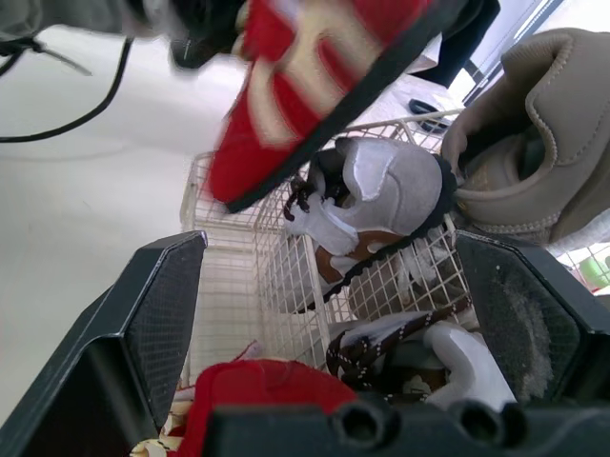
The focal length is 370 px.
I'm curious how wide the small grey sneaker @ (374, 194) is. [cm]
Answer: 8.0 cm
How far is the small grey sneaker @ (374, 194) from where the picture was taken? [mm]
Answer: 186 mm
